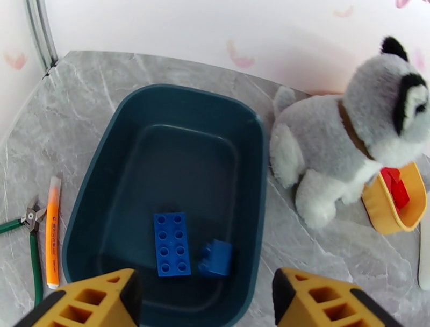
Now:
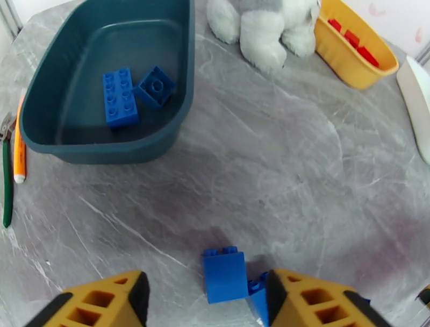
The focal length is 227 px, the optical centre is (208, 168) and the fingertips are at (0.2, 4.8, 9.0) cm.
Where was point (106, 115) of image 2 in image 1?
[158, 269]
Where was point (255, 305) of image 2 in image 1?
out of view
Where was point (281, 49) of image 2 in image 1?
[333, 208]
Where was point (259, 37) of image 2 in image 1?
[319, 201]
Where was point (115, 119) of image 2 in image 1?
[167, 275]
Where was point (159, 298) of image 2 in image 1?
out of view
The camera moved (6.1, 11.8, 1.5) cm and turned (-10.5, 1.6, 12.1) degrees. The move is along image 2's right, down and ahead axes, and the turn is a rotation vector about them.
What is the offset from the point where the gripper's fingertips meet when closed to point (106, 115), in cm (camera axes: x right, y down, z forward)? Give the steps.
In image 1: (158, 269)
Lens distortion: too large to triangulate
Depth: about 19.7 cm
Right of the camera: about -9.8 cm
Down from the camera: about -5.1 cm
From the fingertips = (right, down, depth) - fingertips = (-9.8, -5.1, 19.7) - (0.2, 4.8, 9.0) = (-10.0, -9.9, 10.7) cm
Between the fingers? no
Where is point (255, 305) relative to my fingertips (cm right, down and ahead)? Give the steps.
In image 1: out of view, so can't triangulate
Depth: about 15.1 cm
Right of the camera: about 3.7 cm
Down from the camera: about 10.8 cm
From the fingertips = (right, down, depth) - fingertips = (3.7, 10.8, 15.1) - (0.2, 4.8, 9.0) = (3.5, 6.0, 6.1) cm
Between the fingers? no
